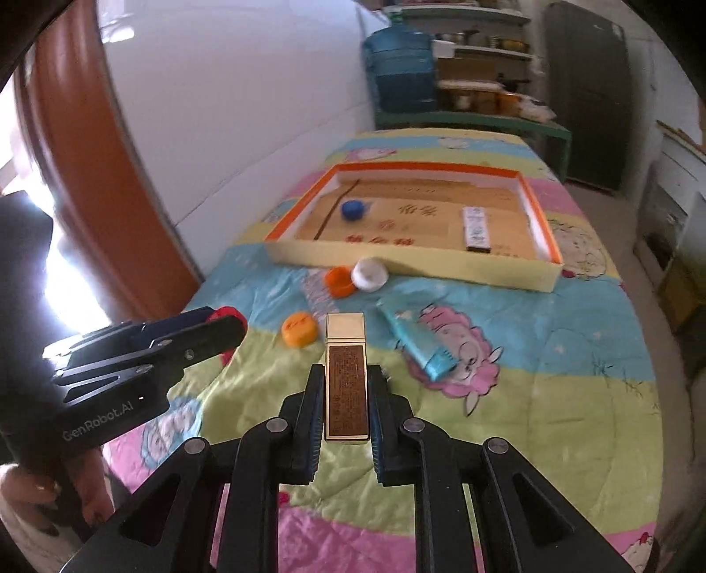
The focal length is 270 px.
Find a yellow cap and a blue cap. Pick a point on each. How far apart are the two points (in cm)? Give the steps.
Yellow cap: at (300, 329), depth ≈ 21.8 cm
Blue cap: at (351, 210), depth ≈ 32.2 cm
Difference across the image ≈ 14.2 cm
Depth difference = 32.2 - 21.8 = 10.4 cm
Straight-line distance = sqrt(difference across the image^2 + depth difference^2) = sqrt(14.2^2 + 10.4^2) = 17.6 cm
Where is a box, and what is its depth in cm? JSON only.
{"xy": [538, 273], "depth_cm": 19.6}
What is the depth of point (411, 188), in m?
0.375
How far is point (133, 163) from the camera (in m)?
0.199
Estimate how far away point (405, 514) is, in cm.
12.1
